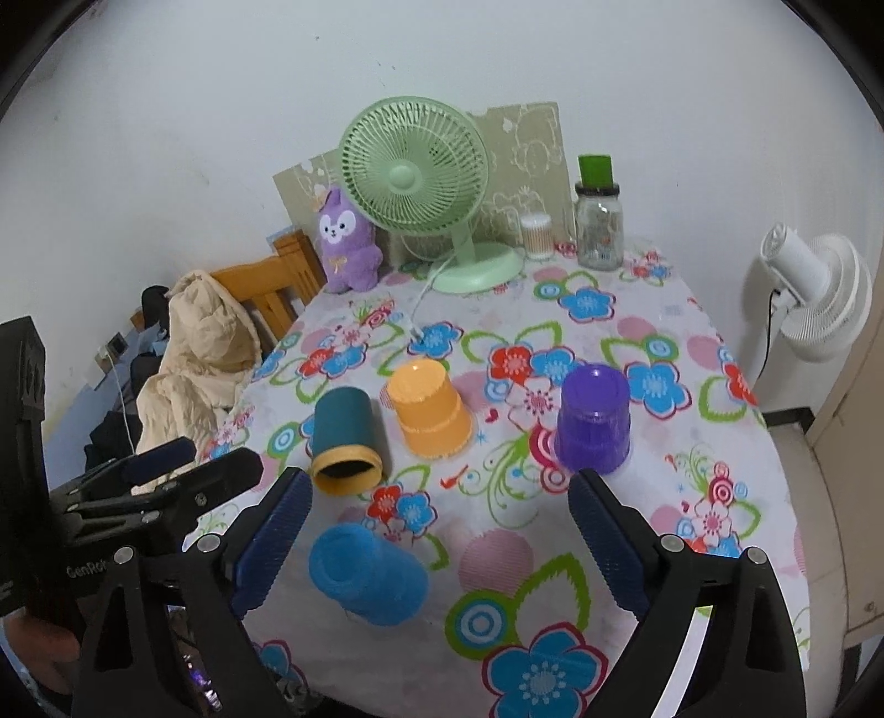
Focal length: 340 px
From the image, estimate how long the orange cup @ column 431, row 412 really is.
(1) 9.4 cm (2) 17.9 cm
(1) 9.4 cm

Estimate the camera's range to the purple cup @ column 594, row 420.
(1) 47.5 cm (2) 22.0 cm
(2) 22.0 cm

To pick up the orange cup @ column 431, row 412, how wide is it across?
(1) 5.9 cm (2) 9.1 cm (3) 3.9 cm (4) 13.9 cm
(1) 5.9 cm

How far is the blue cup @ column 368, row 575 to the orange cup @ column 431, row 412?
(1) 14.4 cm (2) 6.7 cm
(1) 14.4 cm

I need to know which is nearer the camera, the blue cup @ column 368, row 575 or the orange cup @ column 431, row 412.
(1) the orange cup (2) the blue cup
(2) the blue cup

